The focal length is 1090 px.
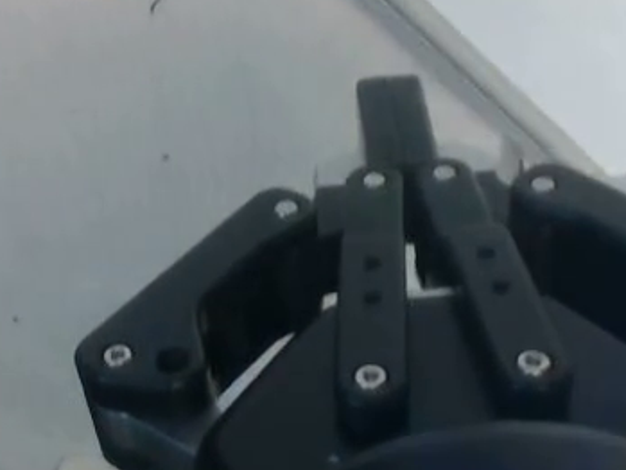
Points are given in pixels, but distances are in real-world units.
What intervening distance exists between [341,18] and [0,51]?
150 millimetres

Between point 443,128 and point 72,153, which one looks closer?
point 443,128

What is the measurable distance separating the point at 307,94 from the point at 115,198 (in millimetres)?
113

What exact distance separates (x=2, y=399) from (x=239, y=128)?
247 millimetres

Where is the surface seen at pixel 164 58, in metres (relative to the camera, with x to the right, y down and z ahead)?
(-0.063, -0.075, 0.463)

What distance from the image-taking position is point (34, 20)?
0.460 m

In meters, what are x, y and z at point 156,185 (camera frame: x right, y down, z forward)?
(-0.073, -0.023, 0.507)

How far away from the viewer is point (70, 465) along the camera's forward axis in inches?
25.37

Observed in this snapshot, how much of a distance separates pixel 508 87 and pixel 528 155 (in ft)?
0.111

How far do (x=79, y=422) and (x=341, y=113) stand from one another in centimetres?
26.7

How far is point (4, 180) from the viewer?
51.7 centimetres

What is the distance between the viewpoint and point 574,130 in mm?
449

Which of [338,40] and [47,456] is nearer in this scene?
[338,40]

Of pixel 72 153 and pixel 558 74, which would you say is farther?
pixel 72 153

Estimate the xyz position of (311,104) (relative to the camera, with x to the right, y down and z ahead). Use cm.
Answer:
(-0.1, -5.5, 46.6)

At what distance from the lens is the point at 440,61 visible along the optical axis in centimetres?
43.9

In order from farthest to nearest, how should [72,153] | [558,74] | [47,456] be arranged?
[47,456] > [72,153] > [558,74]

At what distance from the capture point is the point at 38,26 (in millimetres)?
462

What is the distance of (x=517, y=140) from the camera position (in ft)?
1.495

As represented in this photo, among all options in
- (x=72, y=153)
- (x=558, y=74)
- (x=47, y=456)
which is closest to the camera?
(x=558, y=74)

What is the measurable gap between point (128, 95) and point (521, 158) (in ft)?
0.560

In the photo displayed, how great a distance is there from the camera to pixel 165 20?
0.452 meters

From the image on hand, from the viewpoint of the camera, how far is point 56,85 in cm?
48.0
